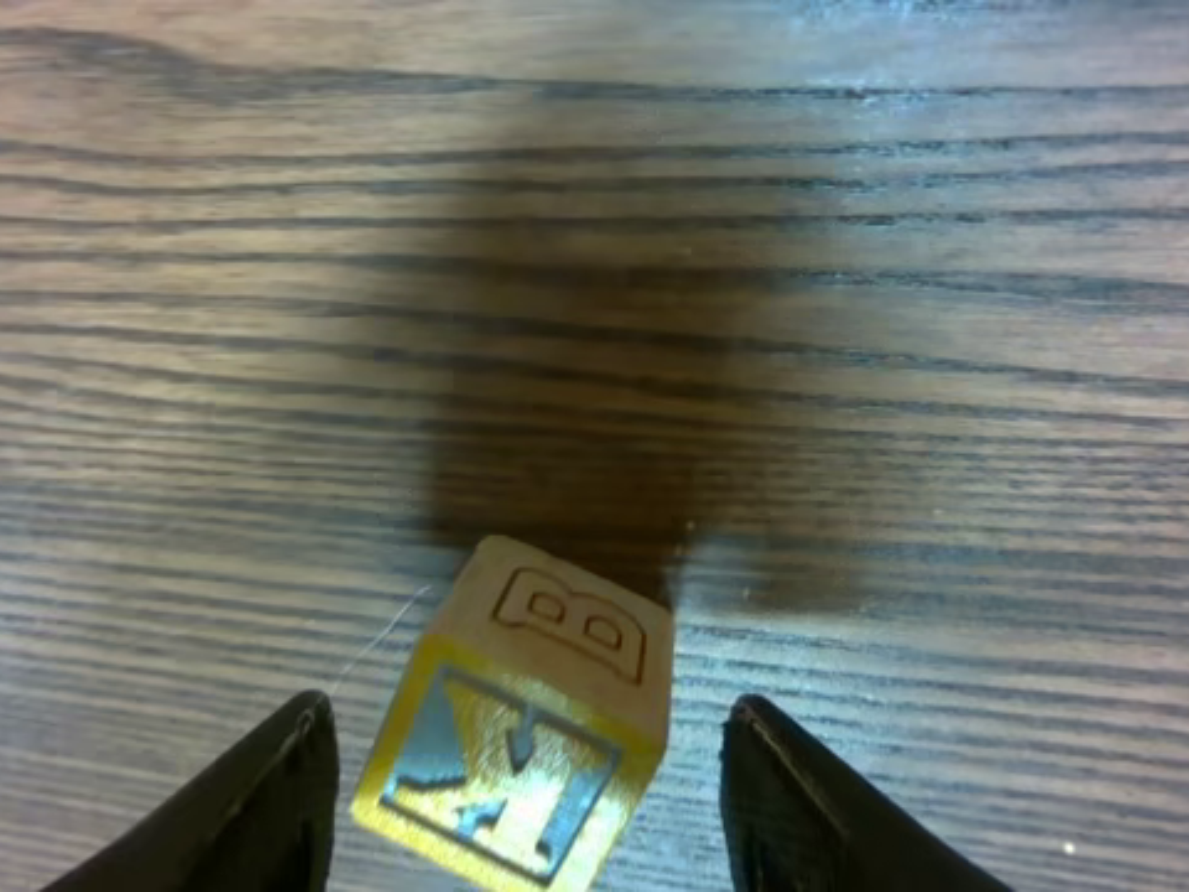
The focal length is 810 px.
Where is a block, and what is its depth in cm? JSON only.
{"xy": [518, 747], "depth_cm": 8.9}
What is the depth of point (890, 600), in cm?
10.8
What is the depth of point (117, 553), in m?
0.131
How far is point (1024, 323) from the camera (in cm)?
9.6
